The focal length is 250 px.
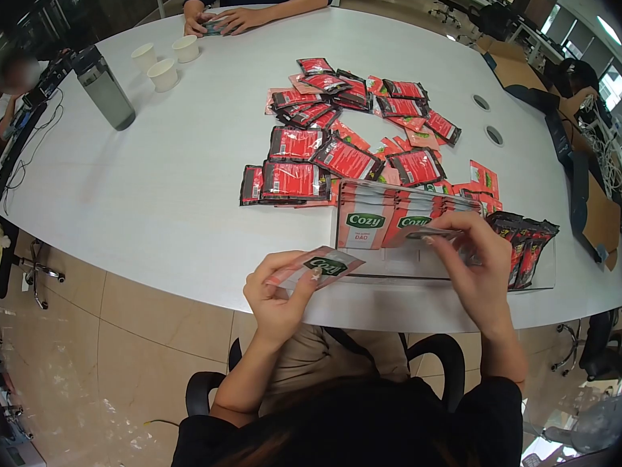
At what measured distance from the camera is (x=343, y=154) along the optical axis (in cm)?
34.7

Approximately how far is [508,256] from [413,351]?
486 millimetres

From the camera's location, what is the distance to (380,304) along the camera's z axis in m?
0.303

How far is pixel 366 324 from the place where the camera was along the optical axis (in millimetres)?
286

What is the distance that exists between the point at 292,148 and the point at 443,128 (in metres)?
0.305

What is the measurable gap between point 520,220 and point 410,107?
29.2 centimetres

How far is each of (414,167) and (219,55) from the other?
548mm

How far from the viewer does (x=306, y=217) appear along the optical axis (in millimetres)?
333

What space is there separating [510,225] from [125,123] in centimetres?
71.8

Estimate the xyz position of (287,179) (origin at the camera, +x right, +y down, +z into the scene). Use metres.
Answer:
(-0.032, -0.074, 0.332)

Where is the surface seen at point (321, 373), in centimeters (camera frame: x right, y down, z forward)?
(2.1, 26.5, 41.2)

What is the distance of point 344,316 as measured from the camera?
0.291 m

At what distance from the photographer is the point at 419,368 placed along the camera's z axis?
0.936 meters

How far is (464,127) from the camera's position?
68.8 centimetres

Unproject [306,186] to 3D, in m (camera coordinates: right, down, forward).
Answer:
(-0.006, -0.065, 0.334)

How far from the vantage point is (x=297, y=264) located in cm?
20.4

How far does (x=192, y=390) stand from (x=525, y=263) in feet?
2.152

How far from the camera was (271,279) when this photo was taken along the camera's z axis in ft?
0.711
